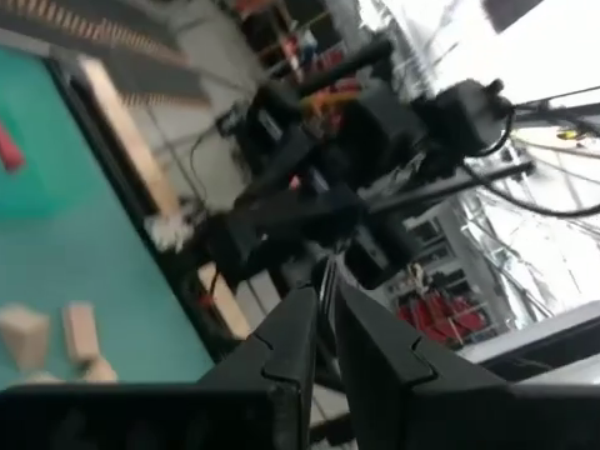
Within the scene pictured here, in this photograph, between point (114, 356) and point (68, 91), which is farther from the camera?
point (68, 91)

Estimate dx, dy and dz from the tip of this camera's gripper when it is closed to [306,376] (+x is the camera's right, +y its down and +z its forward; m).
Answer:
(-0.006, 0.003, -0.048)

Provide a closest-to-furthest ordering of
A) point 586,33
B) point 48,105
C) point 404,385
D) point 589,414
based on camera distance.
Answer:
point 589,414 < point 404,385 < point 48,105 < point 586,33

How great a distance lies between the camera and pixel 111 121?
2.260 feet

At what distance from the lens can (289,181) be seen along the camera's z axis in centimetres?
32.4

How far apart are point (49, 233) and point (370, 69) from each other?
0.837 meters

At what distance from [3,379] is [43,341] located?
43 mm

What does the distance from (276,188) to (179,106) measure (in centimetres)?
310.9

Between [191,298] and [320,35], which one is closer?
[191,298]

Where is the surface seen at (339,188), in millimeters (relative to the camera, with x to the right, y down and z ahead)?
(30, -28, 312)

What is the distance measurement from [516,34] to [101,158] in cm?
332.0

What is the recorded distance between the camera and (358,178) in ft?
1.088

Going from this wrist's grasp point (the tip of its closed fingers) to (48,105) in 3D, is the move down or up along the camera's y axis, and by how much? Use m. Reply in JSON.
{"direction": "up", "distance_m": 0.190}

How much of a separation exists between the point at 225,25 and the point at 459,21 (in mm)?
2925

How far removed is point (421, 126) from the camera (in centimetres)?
34.2

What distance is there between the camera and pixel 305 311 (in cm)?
8.4

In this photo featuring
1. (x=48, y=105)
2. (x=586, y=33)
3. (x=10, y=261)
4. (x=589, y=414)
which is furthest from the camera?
(x=586, y=33)

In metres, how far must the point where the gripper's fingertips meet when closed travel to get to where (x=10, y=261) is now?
0.428

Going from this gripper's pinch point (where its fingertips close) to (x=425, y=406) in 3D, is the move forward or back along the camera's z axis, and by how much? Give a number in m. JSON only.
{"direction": "back", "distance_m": 0.058}

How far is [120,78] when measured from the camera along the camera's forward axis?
2517mm

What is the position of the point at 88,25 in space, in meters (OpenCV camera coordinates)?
(-1.306, -1.228, 2.450)

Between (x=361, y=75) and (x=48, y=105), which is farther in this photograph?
(x=361, y=75)

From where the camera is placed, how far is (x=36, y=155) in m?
0.506

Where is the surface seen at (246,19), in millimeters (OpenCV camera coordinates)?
(-670, -2582, 5068)

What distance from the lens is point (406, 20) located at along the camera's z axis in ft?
13.977

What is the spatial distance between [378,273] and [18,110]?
504 mm

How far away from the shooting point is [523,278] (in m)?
4.159
